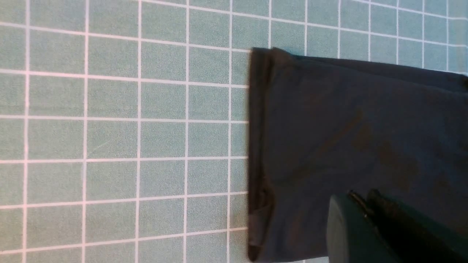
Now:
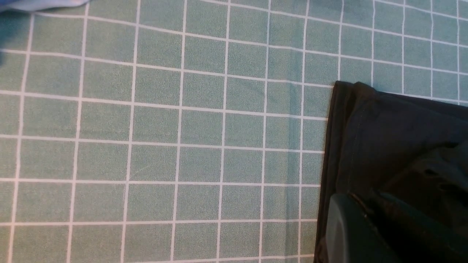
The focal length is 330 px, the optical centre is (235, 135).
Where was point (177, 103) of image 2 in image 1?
[136, 75]
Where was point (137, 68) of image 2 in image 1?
[90, 37]
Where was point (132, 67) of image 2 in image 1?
[84, 37]
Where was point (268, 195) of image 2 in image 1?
[235, 169]
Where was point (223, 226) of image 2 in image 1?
[189, 201]
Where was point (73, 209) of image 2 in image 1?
[26, 190]
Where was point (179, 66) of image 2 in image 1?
[136, 35]
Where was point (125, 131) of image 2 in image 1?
[80, 106]
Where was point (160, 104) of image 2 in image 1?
[117, 77]
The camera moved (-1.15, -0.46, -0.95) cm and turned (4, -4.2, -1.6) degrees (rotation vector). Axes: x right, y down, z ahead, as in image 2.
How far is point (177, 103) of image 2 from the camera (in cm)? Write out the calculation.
In image 1: (136, 75)
Lens distortion: small
Without the rotation = (136, 75) rotated by (-4, 4.2, 1.6) degrees = (164, 97)
Shift in x = 164 - 177 = -13 px
Pixels from centre = 164 - 235 = -71 px
Depth = (focal length * move right - pixels from centre * move ahead) / shift = (330 * (-1.15) - (-71) * (-0.95)) / (-13) = (-379.5 - 67.45) / (-13) = -446.95 / (-13) = 34.4 cm
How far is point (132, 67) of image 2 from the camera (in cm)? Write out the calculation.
In image 1: (84, 37)
Lens distortion: small
Without the rotation = (84, 37) rotated by (-4, 4.2, 1.6) degrees = (117, 60)
Shift in x = 117 - 132 = -15 px
Pixels from centre = 117 - 235 = -118 px
Depth = (focal length * move right - pixels from centre * move ahead) / shift = (330 * (-1.15) - (-118) * (-0.95)) / (-15) = (-379.5 - 112.1) / (-15) = -491.6 / (-15) = 32.8 cm
